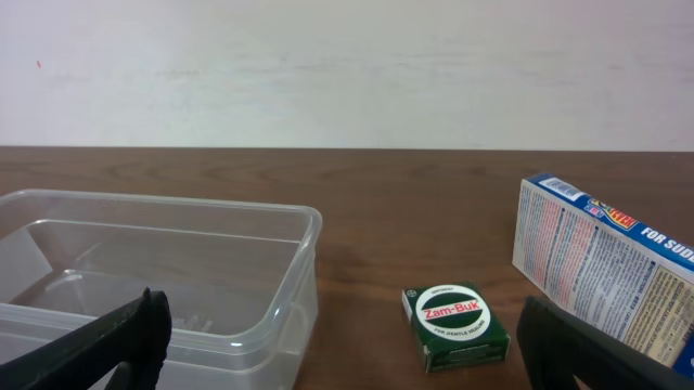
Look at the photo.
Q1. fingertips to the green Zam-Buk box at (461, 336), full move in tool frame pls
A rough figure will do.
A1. Right 9 centimeters; down 13 centimeters; forward 12 centimeters

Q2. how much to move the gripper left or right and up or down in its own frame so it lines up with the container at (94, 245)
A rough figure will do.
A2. Left 25 centimeters; down 12 centimeters

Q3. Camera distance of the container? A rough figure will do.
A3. About 34 centimeters

